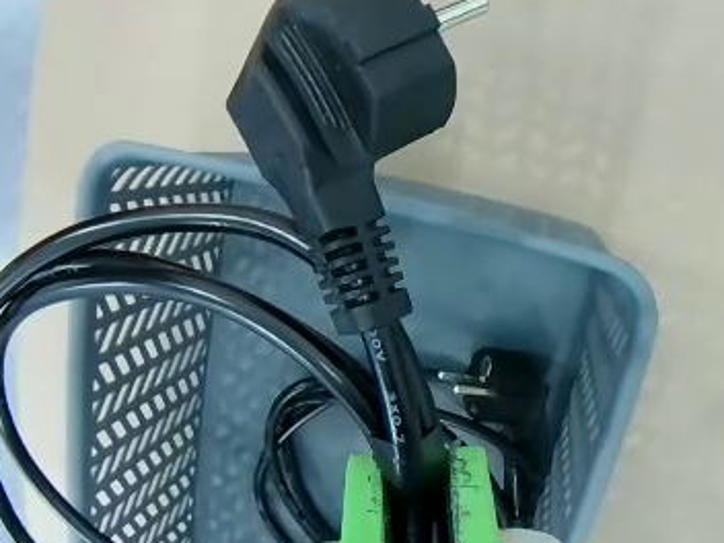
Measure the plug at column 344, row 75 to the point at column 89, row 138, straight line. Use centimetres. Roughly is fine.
34 centimetres

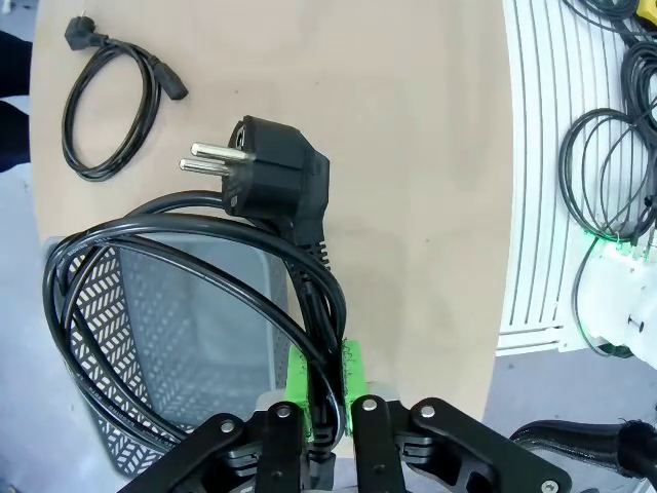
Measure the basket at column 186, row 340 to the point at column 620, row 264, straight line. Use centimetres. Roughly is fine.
65 centimetres

